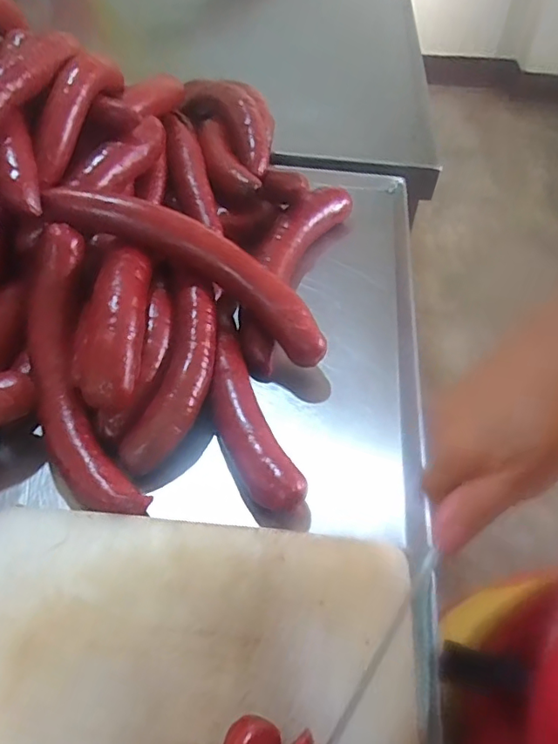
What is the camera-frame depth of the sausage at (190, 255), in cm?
46.9
